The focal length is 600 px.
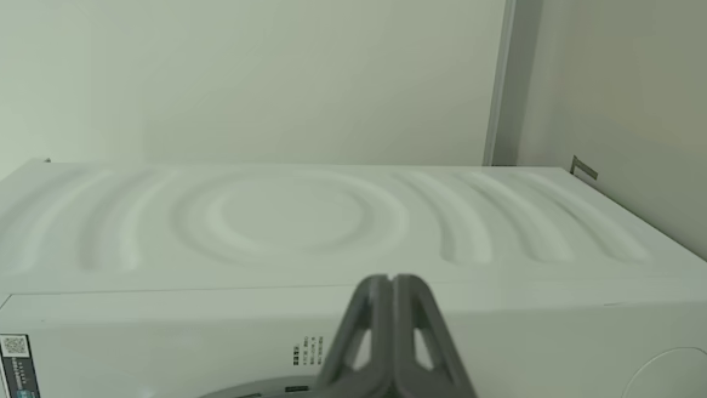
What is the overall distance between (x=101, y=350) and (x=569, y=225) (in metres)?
0.511

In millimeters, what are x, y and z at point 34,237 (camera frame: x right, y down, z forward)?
(-338, 42, 639)

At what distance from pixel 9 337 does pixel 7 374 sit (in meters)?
0.041

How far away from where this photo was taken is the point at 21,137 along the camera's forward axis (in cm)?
102.6

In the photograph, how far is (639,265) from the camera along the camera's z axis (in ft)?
1.951

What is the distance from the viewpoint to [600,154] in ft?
2.834

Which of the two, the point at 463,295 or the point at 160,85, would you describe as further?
the point at 160,85

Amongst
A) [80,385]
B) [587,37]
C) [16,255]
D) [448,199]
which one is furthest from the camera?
[587,37]

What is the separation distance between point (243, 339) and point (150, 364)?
7.8cm

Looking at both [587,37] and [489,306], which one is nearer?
[489,306]

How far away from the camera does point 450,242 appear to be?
0.640 m

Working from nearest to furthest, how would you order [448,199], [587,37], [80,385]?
[80,385] → [448,199] → [587,37]

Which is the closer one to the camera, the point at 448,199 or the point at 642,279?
the point at 642,279

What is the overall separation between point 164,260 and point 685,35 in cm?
63.2

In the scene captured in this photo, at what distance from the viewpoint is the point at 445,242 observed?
641mm

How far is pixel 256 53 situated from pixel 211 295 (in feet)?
1.982

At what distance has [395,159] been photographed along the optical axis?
110.2 cm

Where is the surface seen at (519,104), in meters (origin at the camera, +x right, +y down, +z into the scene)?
(0.307, -0.171, 1.137)

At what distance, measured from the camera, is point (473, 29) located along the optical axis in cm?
106.6

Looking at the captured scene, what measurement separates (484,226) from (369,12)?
1.683 ft

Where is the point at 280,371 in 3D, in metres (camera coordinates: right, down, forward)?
(-0.062, 0.144, 0.484)

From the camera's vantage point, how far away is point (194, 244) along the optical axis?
2.071 feet

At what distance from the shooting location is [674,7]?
72.9 centimetres
